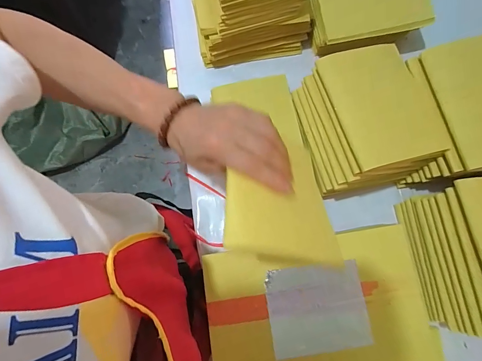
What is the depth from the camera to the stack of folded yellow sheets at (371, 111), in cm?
40.1
